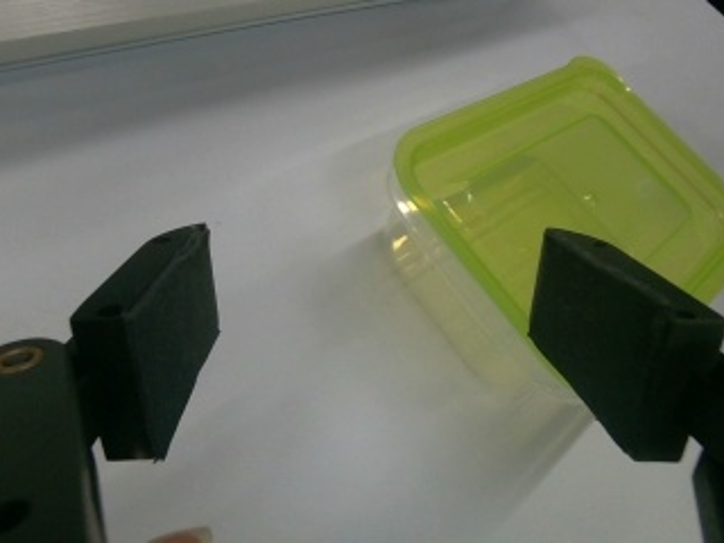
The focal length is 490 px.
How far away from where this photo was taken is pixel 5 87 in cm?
17.9

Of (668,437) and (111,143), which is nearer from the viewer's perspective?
(668,437)

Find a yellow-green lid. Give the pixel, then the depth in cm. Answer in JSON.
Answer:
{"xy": [571, 179], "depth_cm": 26.0}

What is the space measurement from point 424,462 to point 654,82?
337 mm

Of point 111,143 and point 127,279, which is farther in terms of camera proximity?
point 111,143

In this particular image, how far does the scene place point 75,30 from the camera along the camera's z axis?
187 millimetres

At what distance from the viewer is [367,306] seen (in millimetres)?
191

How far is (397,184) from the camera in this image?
0.158 meters

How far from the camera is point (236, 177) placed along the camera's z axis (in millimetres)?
197

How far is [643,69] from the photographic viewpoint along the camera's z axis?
0.365 m

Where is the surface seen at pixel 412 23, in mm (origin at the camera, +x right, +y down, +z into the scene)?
(30, -147, 291)

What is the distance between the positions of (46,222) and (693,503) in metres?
0.266

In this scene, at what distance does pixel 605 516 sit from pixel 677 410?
0.423 feet

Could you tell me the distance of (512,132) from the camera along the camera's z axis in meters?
0.205

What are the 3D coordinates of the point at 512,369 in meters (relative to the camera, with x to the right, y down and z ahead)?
(0.060, 0.040, 0.201)

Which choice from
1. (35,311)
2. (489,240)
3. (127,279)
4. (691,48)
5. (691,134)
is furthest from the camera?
(691,48)

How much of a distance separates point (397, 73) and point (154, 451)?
23.8 centimetres

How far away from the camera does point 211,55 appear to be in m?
0.224
